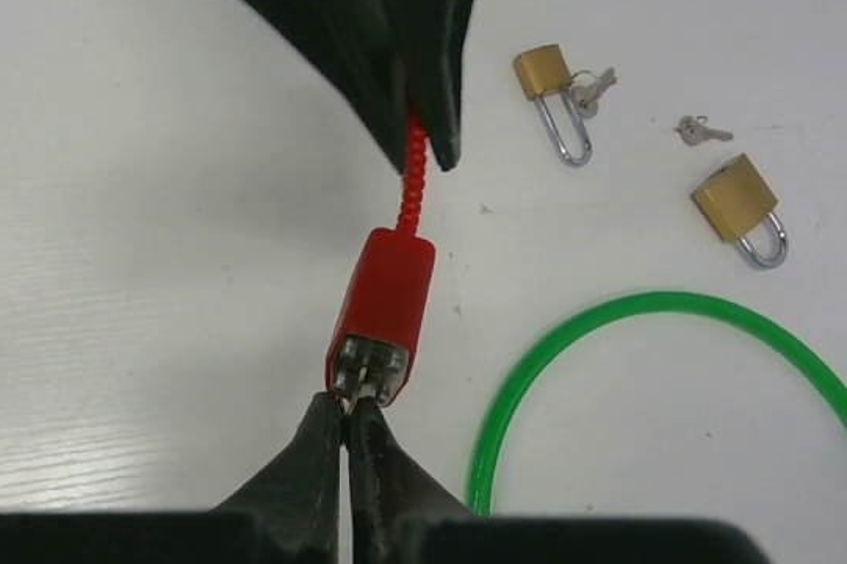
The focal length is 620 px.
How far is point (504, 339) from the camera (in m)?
0.333
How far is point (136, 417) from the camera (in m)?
0.275
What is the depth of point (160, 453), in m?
0.275
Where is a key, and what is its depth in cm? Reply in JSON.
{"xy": [692, 127], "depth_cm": 39.6}
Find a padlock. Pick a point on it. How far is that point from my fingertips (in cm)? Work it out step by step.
Where the fingertips would meet: pixel (348, 411), depth ≈ 14.9 cm
Padlock: pixel (733, 198), depth ≈ 37.8 cm
Forward = object depth - fingertip depth = 37.8 - 14.9 = 22.9 cm
Right of the fingertips ≈ 23.9 cm
Down from the fingertips ≈ -10.3 cm
Total distance = √(forward² + right² + down²) = √(22.9² + 23.9² + (-10.3)²) = 34.7 cm
